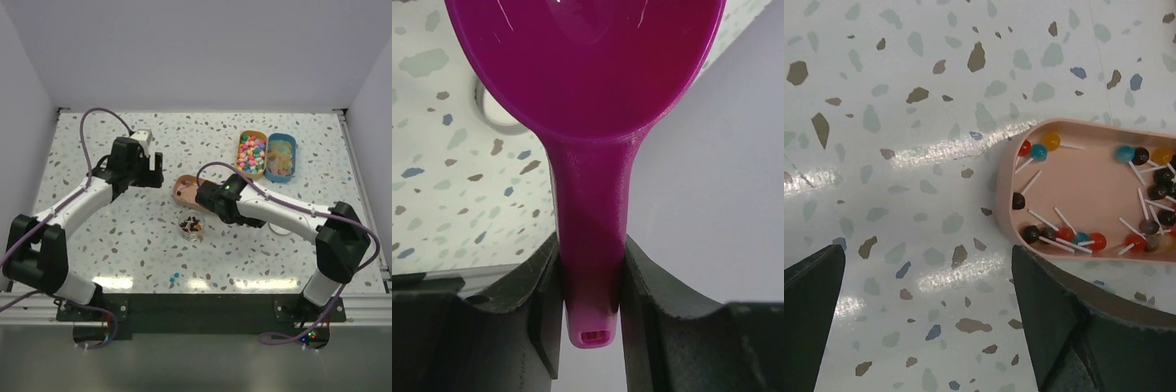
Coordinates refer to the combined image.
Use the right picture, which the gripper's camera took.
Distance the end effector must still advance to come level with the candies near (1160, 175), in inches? 4.6 inches
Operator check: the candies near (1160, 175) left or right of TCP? right
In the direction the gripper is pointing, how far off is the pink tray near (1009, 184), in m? 0.082 metres
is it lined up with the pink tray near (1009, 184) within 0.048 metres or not no
